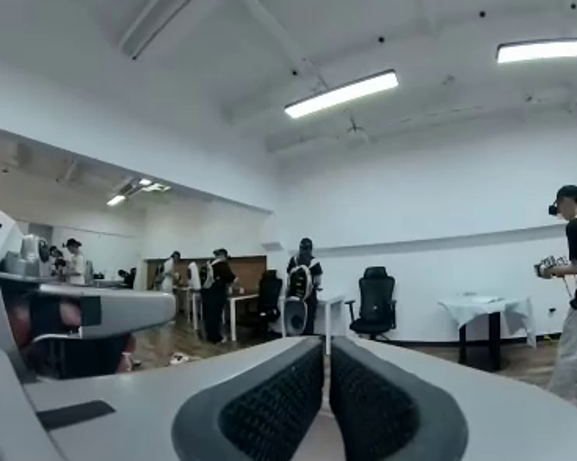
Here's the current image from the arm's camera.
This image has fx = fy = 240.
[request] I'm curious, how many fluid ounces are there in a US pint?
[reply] There are 16 US fluid ounces in a US pint.
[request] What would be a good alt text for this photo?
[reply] Wide-angle view past a gripper's jaws into a white-walled room where several people stand near tables and office chairs.
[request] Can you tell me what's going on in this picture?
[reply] Several people, some wearing gear on their heads or backs, are standing around a bright workroom with tables, black chairs and long ceiling lights, seen from behind a gripper.
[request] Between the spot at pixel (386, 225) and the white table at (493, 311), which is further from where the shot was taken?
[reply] spot at pixel (386, 225)
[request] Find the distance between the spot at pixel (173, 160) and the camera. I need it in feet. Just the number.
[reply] 9.6
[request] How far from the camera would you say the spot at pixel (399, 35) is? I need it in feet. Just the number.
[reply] 6.6
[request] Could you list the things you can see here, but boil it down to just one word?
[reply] People
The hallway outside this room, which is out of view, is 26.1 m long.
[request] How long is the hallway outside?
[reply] The hallway outside is 26.1 m long.
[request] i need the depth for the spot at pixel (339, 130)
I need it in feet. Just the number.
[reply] 12.1
